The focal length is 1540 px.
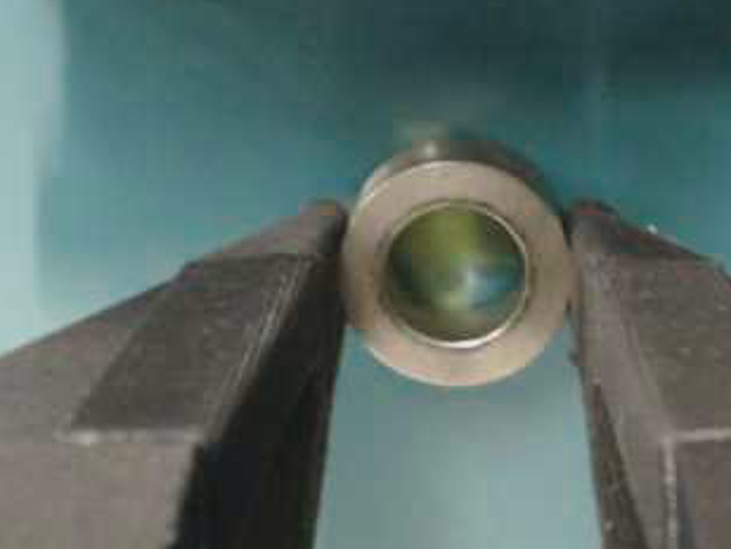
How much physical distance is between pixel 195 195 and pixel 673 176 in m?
0.052

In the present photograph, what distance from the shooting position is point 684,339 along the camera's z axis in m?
0.109

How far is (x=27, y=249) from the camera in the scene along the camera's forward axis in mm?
174

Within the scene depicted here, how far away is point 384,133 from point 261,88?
0.014m

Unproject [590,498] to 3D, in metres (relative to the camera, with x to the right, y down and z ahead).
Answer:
(0.026, 0.026, 0.178)

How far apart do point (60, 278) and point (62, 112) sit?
19 mm

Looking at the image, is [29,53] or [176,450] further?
[29,53]

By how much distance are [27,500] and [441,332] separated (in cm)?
8.9

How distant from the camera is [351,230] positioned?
0.167m

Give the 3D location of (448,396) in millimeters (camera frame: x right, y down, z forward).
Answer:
(9, 14, 175)

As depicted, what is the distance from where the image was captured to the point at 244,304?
124mm

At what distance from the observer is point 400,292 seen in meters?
0.173

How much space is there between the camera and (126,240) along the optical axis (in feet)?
0.566

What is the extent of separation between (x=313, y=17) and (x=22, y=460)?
0.273 feet

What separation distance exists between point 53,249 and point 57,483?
89 millimetres

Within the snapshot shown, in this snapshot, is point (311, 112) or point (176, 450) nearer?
point (176, 450)

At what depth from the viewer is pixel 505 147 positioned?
0.170 metres

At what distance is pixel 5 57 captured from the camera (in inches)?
6.57

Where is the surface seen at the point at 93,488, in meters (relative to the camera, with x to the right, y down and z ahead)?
(-0.015, 0.012, 0.087)

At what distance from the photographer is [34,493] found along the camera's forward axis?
86mm
